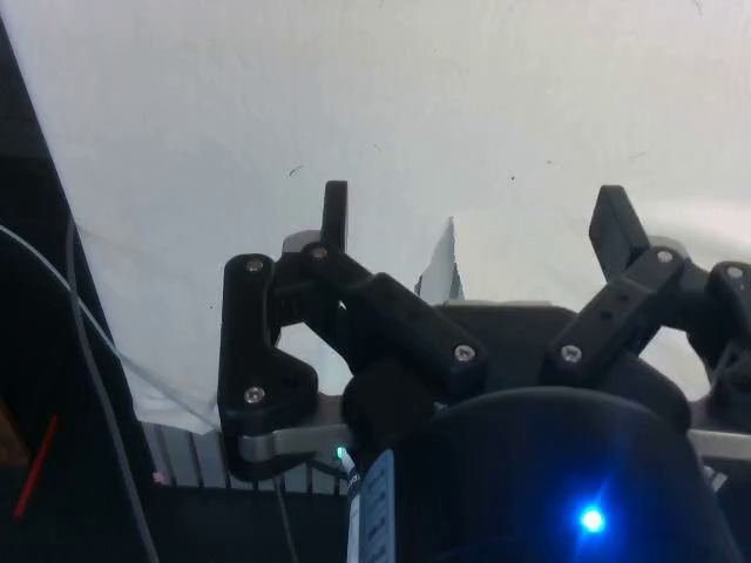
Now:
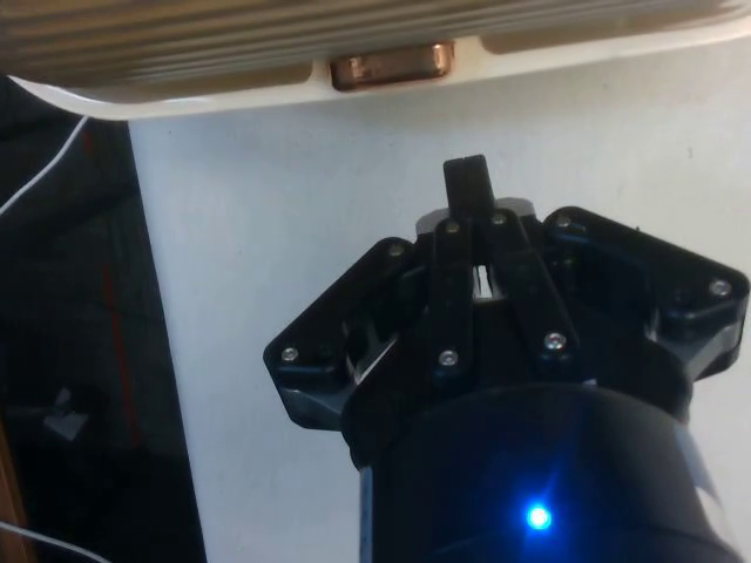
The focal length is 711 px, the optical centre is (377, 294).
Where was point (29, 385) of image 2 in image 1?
out of view
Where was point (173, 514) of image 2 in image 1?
[37, 214]
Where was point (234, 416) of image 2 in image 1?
[58, 45]
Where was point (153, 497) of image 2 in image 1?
[13, 199]
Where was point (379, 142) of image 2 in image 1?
out of view
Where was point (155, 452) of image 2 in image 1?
[5, 153]
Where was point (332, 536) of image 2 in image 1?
[167, 154]
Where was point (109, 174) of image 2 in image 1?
out of view
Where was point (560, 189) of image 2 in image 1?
out of view
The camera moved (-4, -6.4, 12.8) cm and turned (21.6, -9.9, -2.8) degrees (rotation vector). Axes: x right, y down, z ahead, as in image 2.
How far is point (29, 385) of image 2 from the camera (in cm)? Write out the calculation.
In image 1: out of view, so can't triangulate
Depth by eye ~ 164.0 cm
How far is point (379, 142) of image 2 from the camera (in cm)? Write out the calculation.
In image 1: out of view, so can't triangulate
Depth by eye ~ 41.0 cm
